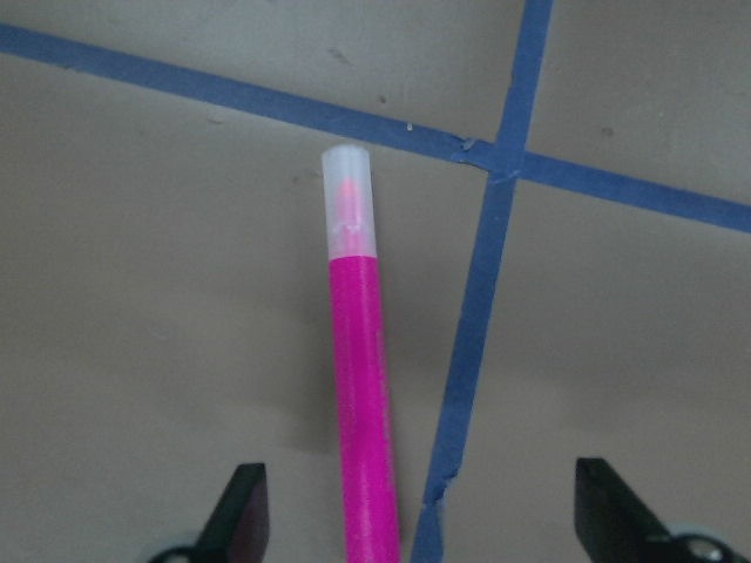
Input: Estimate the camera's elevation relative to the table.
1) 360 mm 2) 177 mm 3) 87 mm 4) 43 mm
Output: 2) 177 mm
